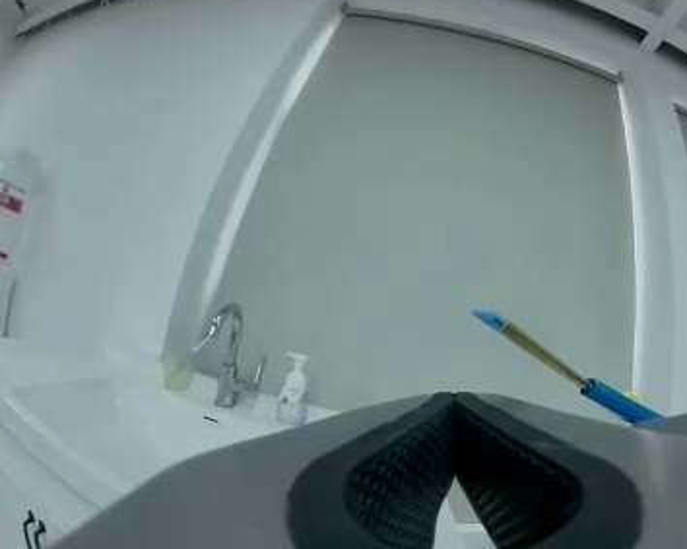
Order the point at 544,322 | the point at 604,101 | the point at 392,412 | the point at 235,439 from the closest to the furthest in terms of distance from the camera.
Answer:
the point at 392,412 < the point at 235,439 < the point at 544,322 < the point at 604,101

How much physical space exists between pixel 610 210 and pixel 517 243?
486 millimetres

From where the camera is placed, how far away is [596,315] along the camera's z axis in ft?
2.528

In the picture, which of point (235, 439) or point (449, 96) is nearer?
point (235, 439)

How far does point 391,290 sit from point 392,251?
128 mm

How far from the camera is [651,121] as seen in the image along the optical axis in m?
0.713

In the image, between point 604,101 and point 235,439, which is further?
point 604,101

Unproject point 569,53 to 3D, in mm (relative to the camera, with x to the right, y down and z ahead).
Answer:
(1068, -1176, 957)

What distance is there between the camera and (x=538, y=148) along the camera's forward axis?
935 mm

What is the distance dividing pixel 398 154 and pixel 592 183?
823 millimetres

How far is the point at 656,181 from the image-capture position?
2.272 feet

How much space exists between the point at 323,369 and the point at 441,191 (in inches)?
28.02

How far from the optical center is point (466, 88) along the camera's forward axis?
104.7cm

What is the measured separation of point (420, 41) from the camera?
3.767ft

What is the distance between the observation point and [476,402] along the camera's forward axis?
0.090 m

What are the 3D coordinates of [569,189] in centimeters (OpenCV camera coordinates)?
(86.1, -34.0, 87.8)

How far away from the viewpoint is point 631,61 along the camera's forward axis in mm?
784

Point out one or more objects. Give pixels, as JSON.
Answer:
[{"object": "squeegee", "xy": [575, 377]}]
